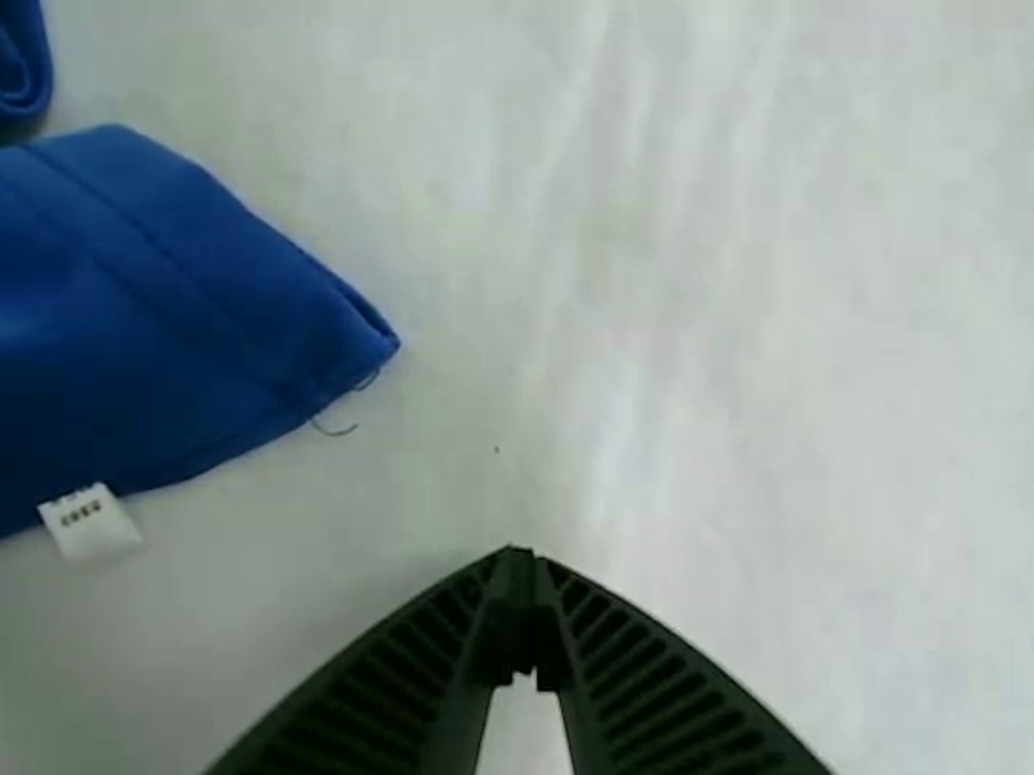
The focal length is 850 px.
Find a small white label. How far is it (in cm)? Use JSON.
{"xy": [91, 528], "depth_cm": 14.4}
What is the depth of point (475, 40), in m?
0.131
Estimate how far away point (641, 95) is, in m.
0.129
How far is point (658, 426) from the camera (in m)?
0.133
